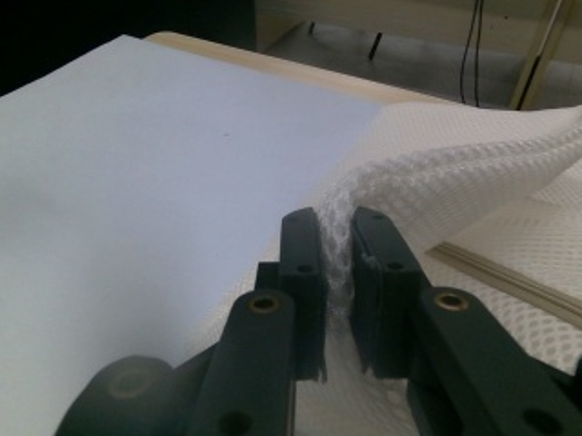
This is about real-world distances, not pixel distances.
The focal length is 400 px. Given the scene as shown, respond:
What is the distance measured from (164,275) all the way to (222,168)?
0.110 m

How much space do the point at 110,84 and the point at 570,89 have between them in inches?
67.65

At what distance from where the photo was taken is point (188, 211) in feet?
1.014

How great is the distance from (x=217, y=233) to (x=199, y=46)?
381 millimetres

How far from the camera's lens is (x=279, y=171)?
0.331 m

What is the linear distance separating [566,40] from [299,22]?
1501mm

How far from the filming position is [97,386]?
55 millimetres

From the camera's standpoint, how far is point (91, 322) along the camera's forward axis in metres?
0.252

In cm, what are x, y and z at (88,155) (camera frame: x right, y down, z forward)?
(-18.9, -5.9, 37.1)

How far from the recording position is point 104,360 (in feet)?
0.767

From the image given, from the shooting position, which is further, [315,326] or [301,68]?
[301,68]

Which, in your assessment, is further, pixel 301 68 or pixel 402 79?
pixel 402 79

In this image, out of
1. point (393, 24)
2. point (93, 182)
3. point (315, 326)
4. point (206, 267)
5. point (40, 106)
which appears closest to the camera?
point (315, 326)

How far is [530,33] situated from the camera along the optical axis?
4.316ft

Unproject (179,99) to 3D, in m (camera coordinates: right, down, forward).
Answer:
(-0.120, -0.128, 0.426)

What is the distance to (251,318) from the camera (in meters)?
0.066

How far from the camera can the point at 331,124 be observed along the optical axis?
0.369 meters

